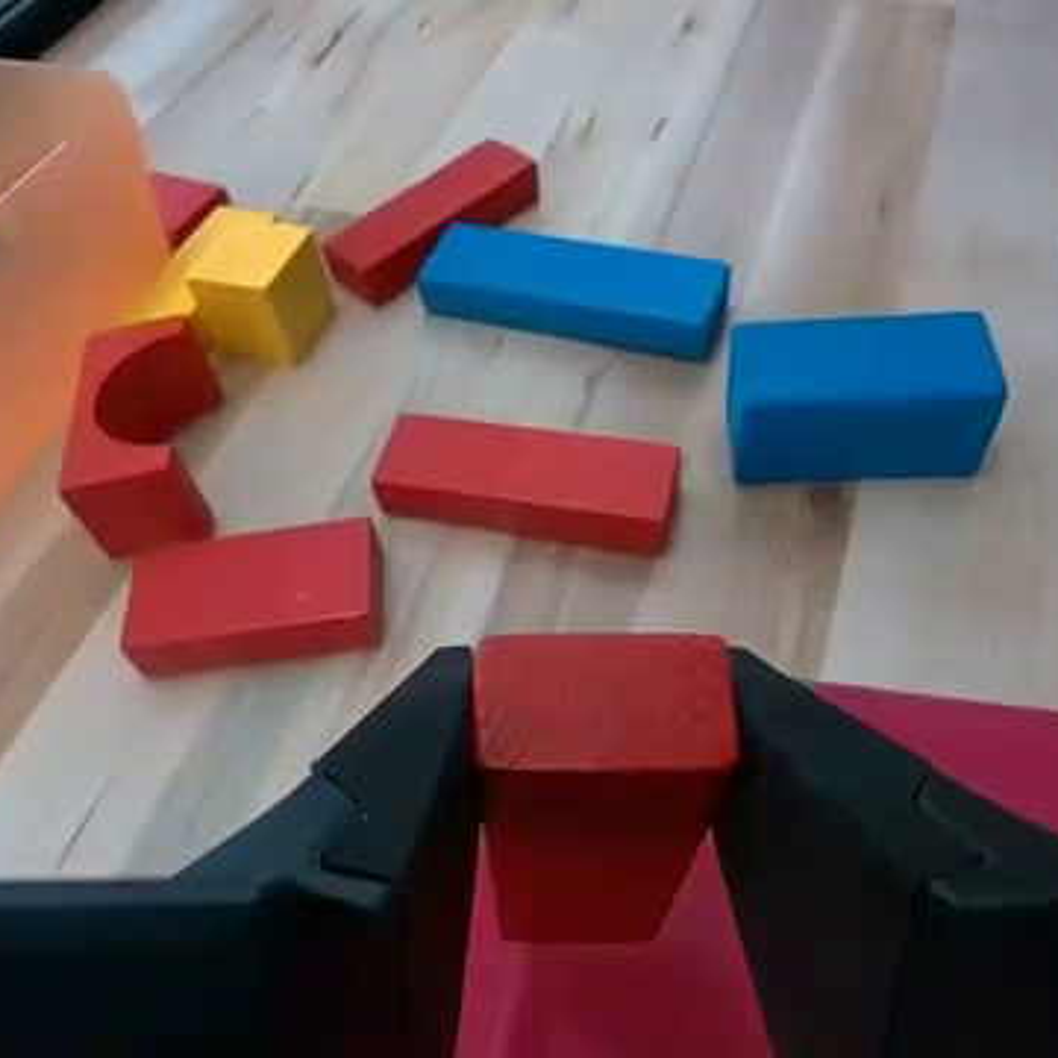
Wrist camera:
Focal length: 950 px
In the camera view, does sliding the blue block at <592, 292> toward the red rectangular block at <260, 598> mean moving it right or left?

left

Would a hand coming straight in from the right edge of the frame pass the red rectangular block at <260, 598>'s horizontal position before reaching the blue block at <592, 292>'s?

no

